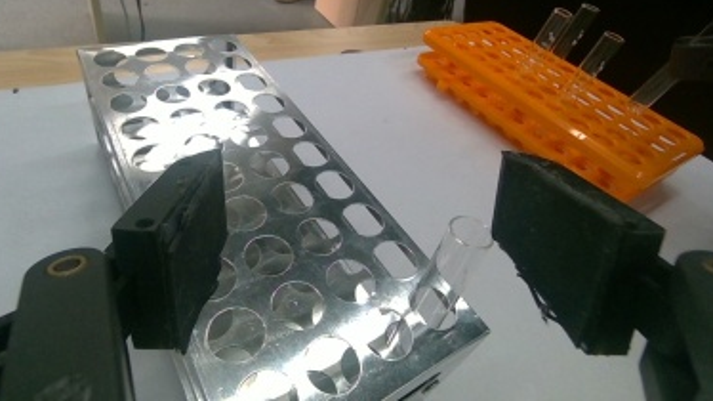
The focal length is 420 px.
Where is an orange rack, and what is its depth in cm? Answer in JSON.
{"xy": [569, 119], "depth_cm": 34.4}
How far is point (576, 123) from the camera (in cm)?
34.3
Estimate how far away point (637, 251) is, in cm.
6.7
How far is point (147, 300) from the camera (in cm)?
6.9
